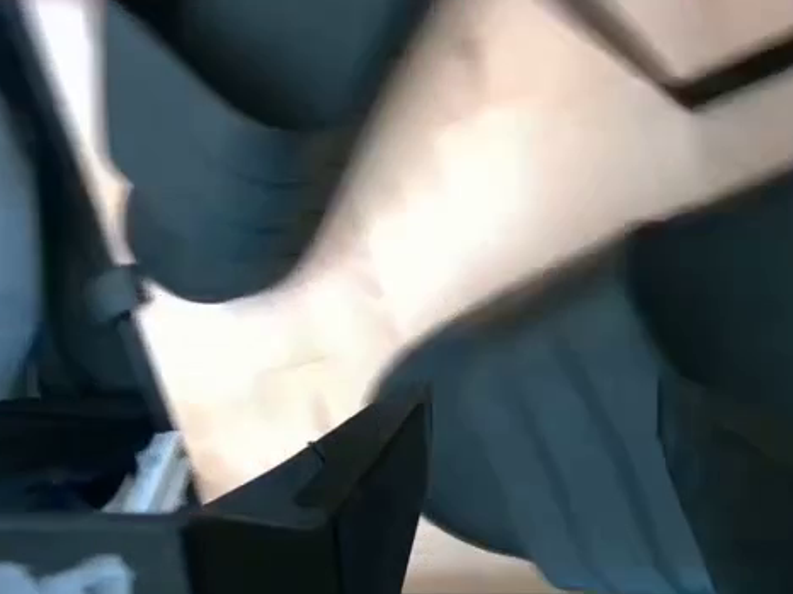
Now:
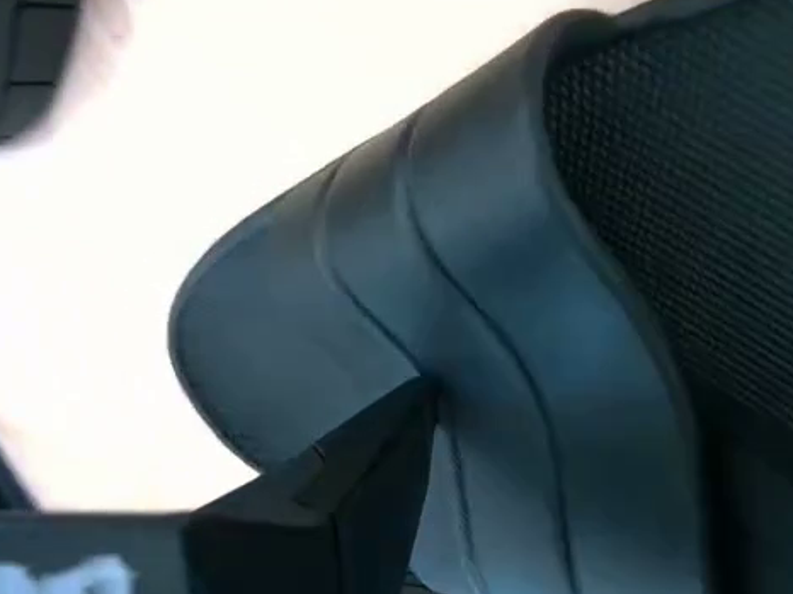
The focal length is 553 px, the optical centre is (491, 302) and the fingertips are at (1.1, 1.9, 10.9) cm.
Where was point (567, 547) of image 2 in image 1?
[652, 533]
